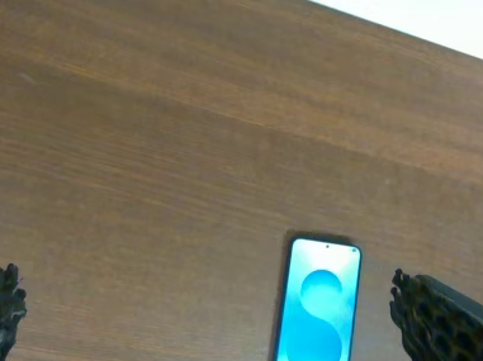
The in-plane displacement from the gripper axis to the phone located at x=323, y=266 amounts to 10.7 cm to the right and 21.4 cm down.
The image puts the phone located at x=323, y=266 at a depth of 41.0 cm.
